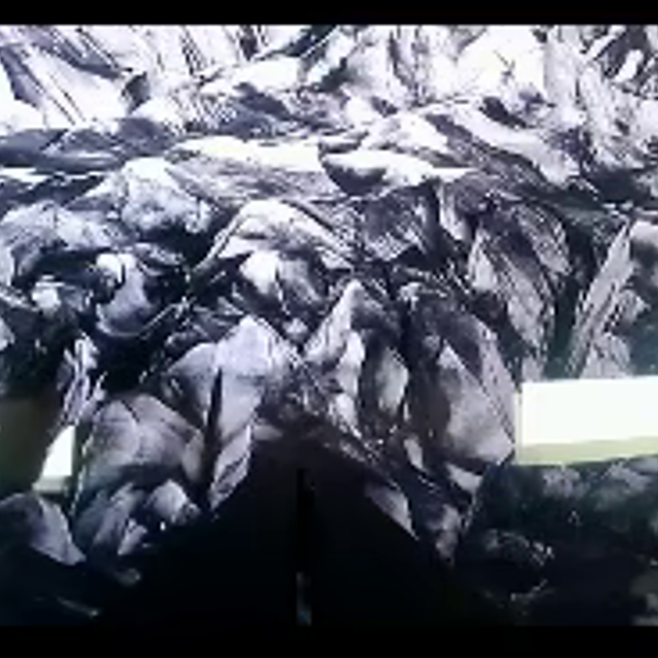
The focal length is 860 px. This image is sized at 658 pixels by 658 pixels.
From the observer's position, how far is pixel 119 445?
429 millimetres

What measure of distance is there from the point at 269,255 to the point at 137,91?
106mm

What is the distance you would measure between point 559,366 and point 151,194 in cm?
25.6

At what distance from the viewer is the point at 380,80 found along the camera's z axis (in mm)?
470

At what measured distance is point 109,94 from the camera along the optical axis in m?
0.422

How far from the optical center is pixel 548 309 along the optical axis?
1.670 ft

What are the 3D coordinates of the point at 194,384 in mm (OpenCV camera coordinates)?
(-69, 29, 441)

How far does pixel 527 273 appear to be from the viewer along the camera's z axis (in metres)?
0.504

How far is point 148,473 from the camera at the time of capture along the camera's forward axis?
0.435 meters

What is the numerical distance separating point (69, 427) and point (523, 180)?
287 millimetres

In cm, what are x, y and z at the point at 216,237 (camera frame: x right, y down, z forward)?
(-5.8, -4.7, 44.2)

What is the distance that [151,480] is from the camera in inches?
17.14

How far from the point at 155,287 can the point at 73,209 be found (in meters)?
0.056

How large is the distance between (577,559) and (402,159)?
260 mm

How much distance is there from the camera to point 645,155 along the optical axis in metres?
0.528

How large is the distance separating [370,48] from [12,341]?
243 millimetres

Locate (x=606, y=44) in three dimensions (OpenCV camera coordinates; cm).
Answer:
(16.3, -16.8, 51.7)

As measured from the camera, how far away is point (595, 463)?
52.3cm
